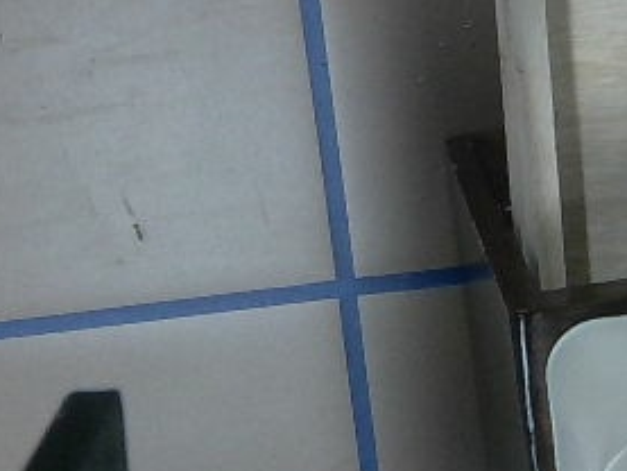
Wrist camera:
pixel (x=150, y=100) depth (from camera) = 52cm.
camera range to pixel (x=222, y=198) = 53cm.
pixel (x=222, y=198) / pixel (x=363, y=148) distance = 7cm.
pixel (x=281, y=118) depth value = 52cm.
depth at pixel (x=363, y=148) = 52cm.
depth at pixel (x=123, y=26) = 51cm.
pixel (x=116, y=3) z-depth = 50cm.
pixel (x=82, y=35) z-depth = 51cm.
